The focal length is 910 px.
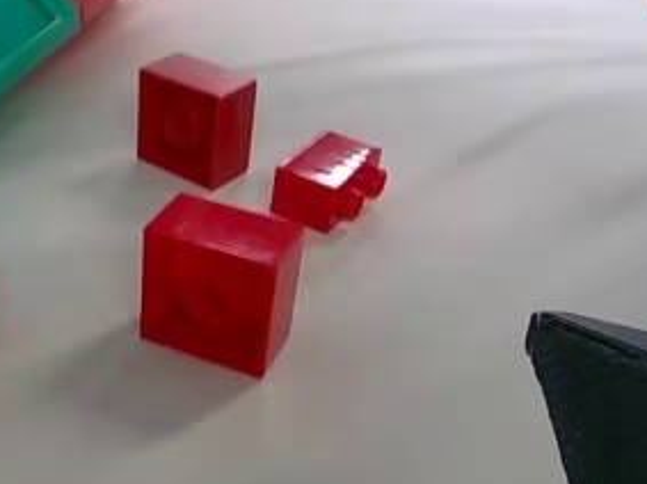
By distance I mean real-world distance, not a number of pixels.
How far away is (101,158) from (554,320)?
8.72 inches

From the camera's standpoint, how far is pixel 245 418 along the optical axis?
0.203 m

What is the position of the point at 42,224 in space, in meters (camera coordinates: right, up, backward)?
(-0.083, 0.005, -0.257)

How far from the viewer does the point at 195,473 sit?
0.612 ft

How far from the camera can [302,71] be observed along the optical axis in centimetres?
37.8

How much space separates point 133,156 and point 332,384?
122 millimetres

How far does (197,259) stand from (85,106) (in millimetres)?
148

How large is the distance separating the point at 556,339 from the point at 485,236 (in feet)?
0.606

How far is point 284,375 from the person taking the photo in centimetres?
21.7

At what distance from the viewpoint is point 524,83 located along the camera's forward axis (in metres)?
0.389

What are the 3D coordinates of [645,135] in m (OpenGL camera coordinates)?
(0.117, 0.039, -0.357)

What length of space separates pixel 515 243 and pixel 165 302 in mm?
118

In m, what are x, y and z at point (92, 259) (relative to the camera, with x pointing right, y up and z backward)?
(-0.065, -0.005, -0.246)

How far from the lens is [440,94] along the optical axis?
0.370 meters

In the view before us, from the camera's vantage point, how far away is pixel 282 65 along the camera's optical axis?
38.0 centimetres

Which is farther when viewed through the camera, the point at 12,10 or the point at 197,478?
the point at 12,10

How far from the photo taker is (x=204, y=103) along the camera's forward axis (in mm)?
274

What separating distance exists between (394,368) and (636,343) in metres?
0.139

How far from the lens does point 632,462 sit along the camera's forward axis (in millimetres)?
87
